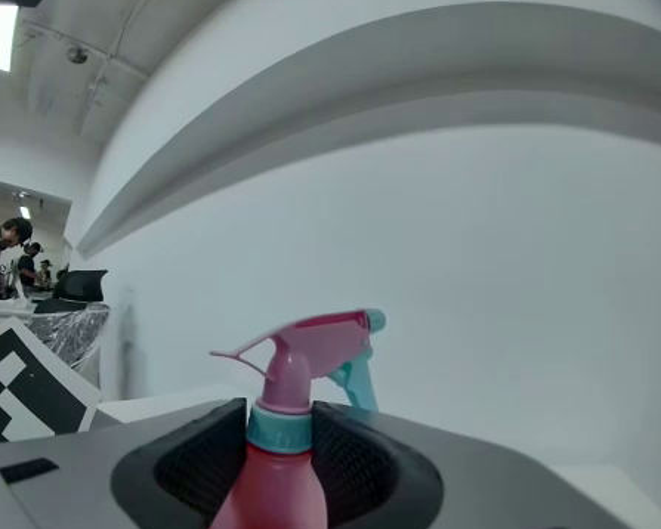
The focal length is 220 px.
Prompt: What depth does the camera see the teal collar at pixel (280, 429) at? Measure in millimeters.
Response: About 83 mm from the camera.

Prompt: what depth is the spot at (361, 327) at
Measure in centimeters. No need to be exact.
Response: 11 cm from the camera.

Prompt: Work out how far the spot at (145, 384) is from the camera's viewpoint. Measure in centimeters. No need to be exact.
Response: Roughly 64 cm from the viewpoint.

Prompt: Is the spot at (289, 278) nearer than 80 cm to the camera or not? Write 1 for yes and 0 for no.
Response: 1

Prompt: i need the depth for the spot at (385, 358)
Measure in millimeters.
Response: I'd estimate 352 mm.

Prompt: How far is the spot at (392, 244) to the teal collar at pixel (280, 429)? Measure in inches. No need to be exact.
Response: 14 in

